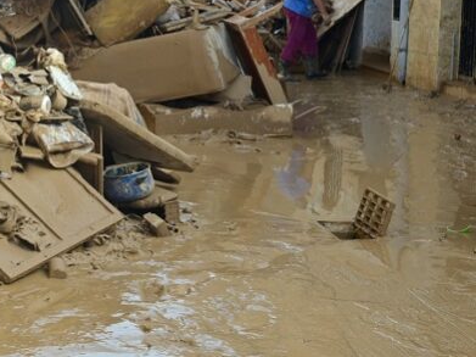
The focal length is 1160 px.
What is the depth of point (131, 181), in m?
7.38
